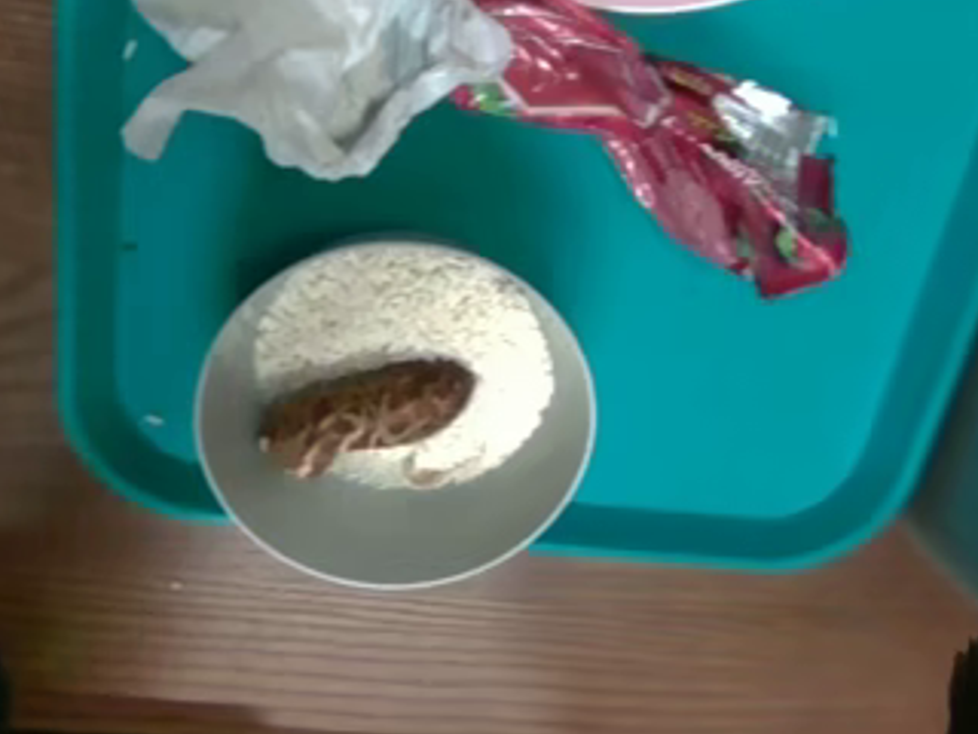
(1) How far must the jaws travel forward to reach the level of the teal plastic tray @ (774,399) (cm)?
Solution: 24.2 centimeters
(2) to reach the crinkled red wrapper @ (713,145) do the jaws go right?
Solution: yep
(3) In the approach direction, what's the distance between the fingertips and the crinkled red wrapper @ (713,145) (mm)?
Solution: 209 millimeters
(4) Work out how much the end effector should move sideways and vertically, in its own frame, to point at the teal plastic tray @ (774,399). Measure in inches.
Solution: 4.2 inches to the right, then 4.4 inches down
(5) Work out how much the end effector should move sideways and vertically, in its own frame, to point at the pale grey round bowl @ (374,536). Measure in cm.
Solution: 3.6 centimeters to the left, then 14.0 centimeters down
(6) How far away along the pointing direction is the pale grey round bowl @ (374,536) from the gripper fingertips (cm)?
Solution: 19.7 centimeters
